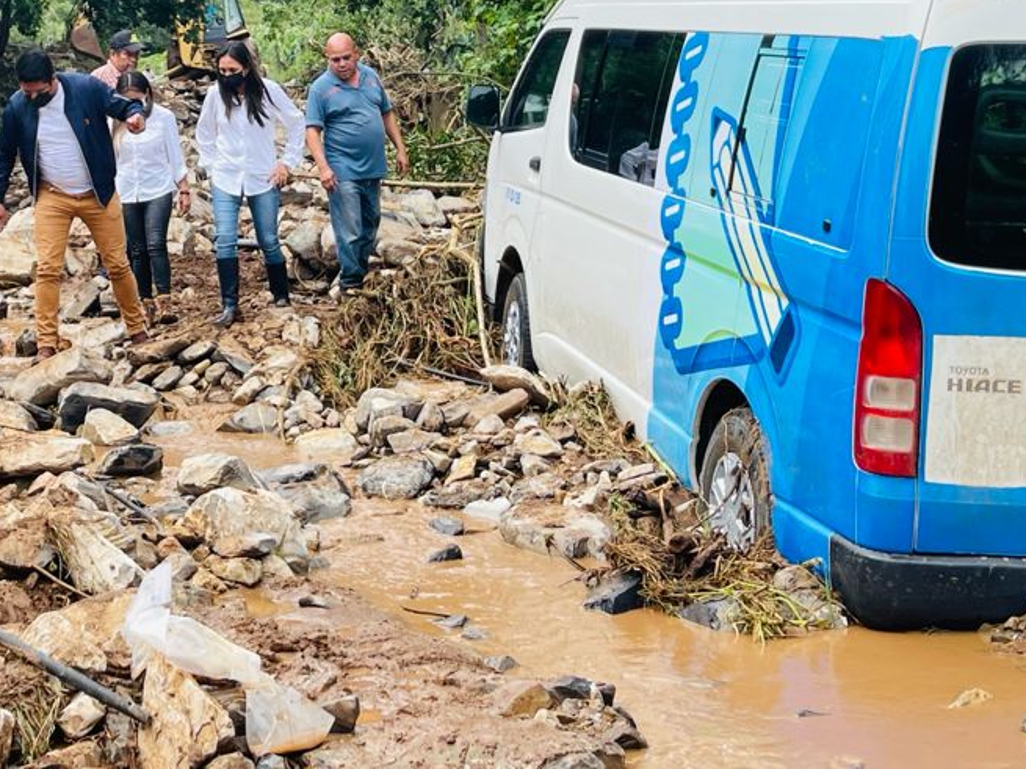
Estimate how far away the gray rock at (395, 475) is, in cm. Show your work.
Opposite edges: (357, 480), (434, 476)
Real size ≈ 33.0 cm
Size in the image = √((434 − 357)² + (480 − 476)²) = 77 px
Focal length ≈ 1610 px
Depth = focal length × real size / size in the image = 1610 × 33.0 / 77 = 690.0 cm
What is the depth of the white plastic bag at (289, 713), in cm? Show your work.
Opposite edges: (244, 719), (334, 719)
Real size ≈ 21.5 cm
Size in the image = 334 − 244 = 90 px
Depth = focal length × real size / size in the image = 1610 × 21.5 / 90 = 384.6 cm
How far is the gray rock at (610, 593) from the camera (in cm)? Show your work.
Opposite edges: (584, 600), (644, 600)
Real size ≈ 19.4 cm
Size in the image = 644 − 584 = 60 px
Depth = focal length × real size / size in the image = 1610 × 19.4 / 60 = 520.6 cm
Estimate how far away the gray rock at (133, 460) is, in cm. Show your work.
Opposite edges: (97, 464), (163, 458)
Real size ≈ 28.8 cm
Size in the image = √((163 − 97)² + (464 − 458)²) = 66 px
Depth = focal length × real size / size in the image = 1610 × 28.8 / 66 = 702.5 cm
